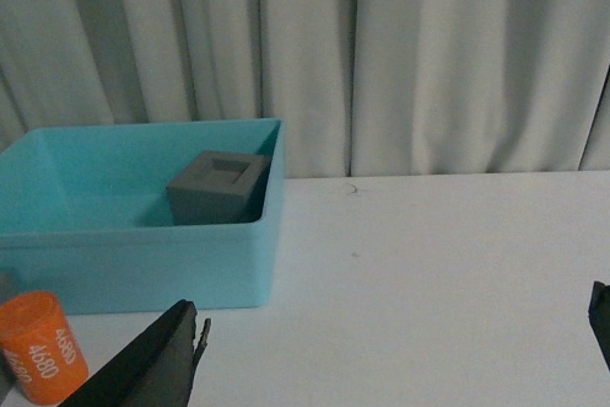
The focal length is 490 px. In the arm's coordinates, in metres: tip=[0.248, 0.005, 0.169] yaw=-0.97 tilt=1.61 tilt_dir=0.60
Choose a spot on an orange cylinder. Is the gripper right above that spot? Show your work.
Orange cylinder: pixel (30, 328)
Going straight down, the gripper lands: below the image
Offset right in the image ≈ -0.232 m
Offset up in the image ≈ 0.185 m
Image right, in the arm's axes = (cos(yaw), sin(yaw)) = (cos(-0.97), sin(-0.97)) = (0.565, -0.825)
Image up, in the arm's axes = (-sin(yaw), cos(yaw)) = (0.825, 0.565)
Move = offset right × image right + offset up × image up = -0.232 × (0.565, -0.825) + 0.185 × (0.825, 0.565) = (0.022, 0.296) m
New position = tip + move = (0.248, 0.005) + (0.022, 0.296) = (0.270, 0.301) m
Length of the move = √(0.022² + 0.296²) = 0.297 m
Lined up (within 0.02 m)? 0.297 ≥ 0.02, so no
